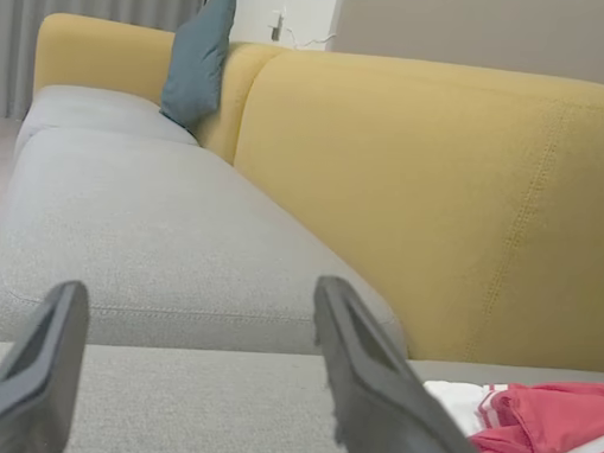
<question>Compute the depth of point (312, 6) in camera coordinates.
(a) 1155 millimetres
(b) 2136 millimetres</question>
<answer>b</answer>
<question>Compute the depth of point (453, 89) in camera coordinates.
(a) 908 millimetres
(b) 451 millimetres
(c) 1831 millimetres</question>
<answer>a</answer>
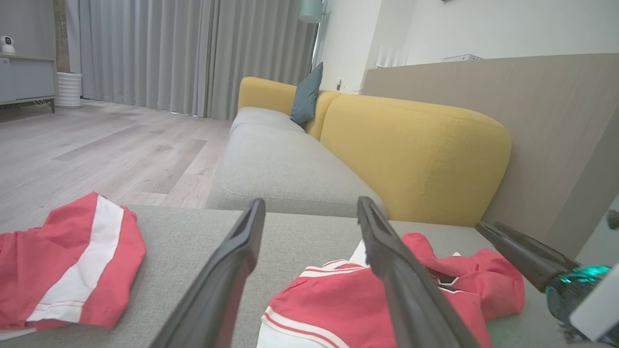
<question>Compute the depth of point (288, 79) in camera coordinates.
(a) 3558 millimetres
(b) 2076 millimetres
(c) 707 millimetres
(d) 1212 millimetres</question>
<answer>a</answer>
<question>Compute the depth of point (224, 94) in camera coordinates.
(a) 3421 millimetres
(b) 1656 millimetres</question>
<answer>a</answer>
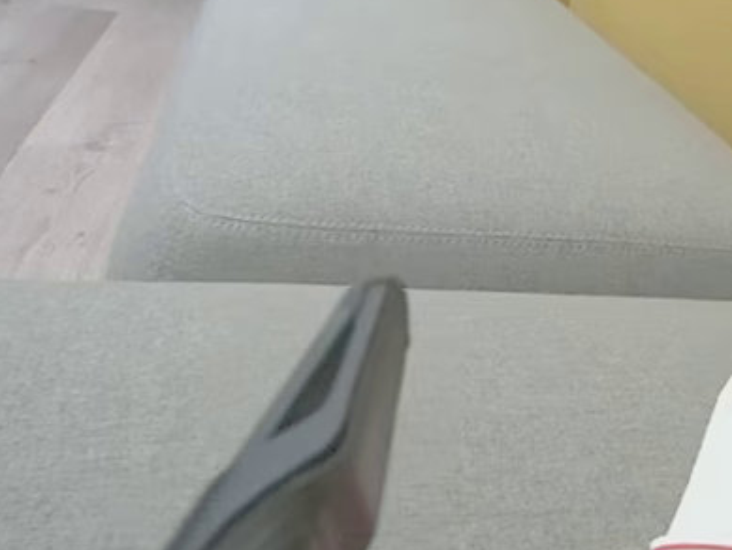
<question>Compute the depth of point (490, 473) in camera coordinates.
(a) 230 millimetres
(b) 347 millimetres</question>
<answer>b</answer>
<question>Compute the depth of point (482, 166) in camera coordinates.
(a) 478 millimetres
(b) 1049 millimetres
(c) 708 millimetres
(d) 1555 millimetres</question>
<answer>c</answer>
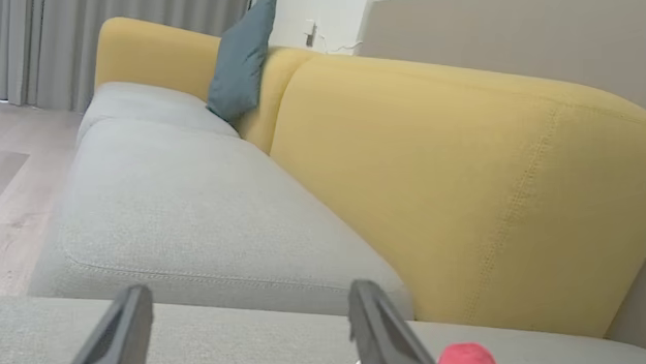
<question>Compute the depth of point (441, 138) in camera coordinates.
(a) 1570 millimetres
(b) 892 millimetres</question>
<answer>b</answer>
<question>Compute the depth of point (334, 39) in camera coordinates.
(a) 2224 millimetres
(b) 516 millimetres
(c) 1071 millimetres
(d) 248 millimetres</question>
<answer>a</answer>
